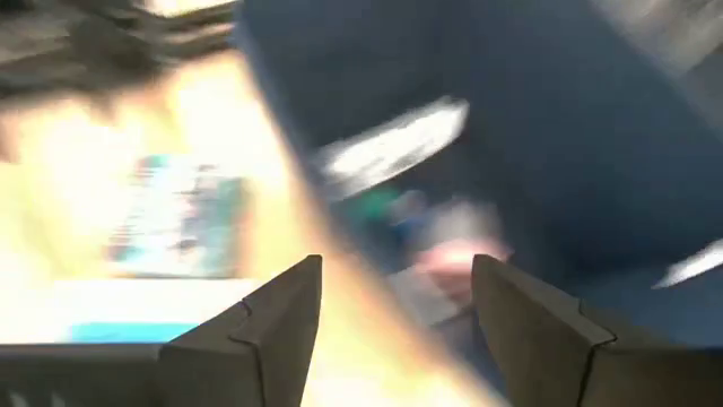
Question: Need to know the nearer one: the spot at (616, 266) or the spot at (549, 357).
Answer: The spot at (549, 357).

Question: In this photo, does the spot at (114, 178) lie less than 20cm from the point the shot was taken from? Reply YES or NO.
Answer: NO.

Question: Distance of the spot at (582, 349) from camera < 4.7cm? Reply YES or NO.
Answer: NO.

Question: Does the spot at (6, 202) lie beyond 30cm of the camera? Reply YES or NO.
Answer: YES.

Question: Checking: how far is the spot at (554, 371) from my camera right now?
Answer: 6.8cm.

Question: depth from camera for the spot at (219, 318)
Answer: 6.7cm.

